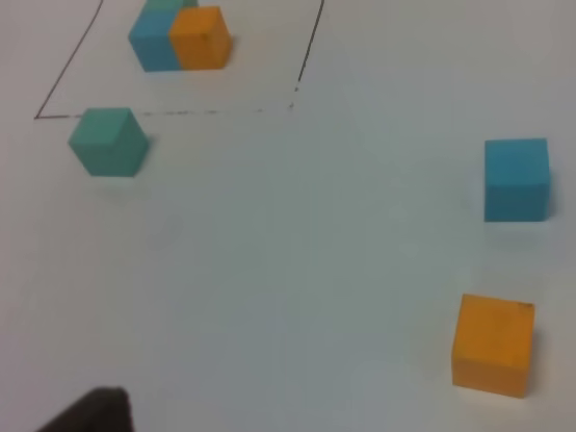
Operator: Bucketing x into two bins where bin 0 is the left half, which does the orange block @ (494, 345) fall in, column 1 or column 0? Format: JSON
Robot: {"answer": "column 1"}
Operator: If this photo were rotated 180 degrees, which would then sit nearer the bottom edge, the orange block @ (494, 345) or the blue block @ (517, 180)? Format: JSON
Robot: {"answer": "the blue block"}
Operator: With 12 o'clock as straight ahead, which is closer to the direction of the orange block @ (494, 345) for a viewer at the camera looking where it looks: 3 o'clock or 9 o'clock? Format: JSON
Robot: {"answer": "3 o'clock"}
Operator: In a depth map from this camera where larger values mean farther, would the teal-green block @ (109, 142) have a smaller value than the orange block @ (494, 345)? Format: JSON
Robot: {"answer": "no"}
Operator: If this image had been mistakenly mirrored left-to-right, on which side of the teal-green block @ (109, 142) would the blue block @ (517, 180) appear, right or left? Format: JSON
Robot: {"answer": "left"}
Operator: Suppose the frame were flipped horizontally; would the blue block @ (517, 180) then be rightward of the teal-green block @ (109, 142)? Format: JSON
Robot: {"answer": "no"}
